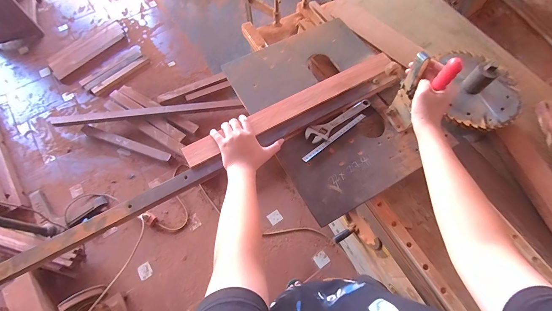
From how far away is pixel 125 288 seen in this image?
1.24m

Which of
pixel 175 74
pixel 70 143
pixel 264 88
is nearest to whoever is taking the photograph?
pixel 264 88

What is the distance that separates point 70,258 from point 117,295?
0.27 m

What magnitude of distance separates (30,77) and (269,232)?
6.703ft

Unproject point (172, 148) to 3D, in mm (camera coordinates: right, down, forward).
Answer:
(-600, -40, 1542)

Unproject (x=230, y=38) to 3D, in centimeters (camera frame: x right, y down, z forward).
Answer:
(-32.6, -84.1, 190.4)

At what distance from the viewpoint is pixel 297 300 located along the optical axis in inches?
14.94

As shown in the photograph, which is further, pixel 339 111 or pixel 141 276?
pixel 141 276

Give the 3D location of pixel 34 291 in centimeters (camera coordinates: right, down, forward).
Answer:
(-104.2, 58.6, 114.6)

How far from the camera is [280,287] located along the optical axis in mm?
1237

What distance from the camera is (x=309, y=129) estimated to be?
62.9cm

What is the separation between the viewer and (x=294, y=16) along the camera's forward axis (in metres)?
0.87

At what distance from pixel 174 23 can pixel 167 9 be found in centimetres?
12.9

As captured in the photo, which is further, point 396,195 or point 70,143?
point 70,143

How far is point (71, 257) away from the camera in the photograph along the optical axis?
1.21m

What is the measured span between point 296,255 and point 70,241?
1006 mm

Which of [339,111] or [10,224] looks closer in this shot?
[339,111]

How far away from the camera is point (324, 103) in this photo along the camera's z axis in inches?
26.16

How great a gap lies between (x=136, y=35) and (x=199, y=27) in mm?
480

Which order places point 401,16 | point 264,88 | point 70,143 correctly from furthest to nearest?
point 70,143 → point 401,16 → point 264,88

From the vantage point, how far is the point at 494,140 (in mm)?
680

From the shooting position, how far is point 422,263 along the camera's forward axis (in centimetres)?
54.4

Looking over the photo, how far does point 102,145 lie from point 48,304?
849 millimetres
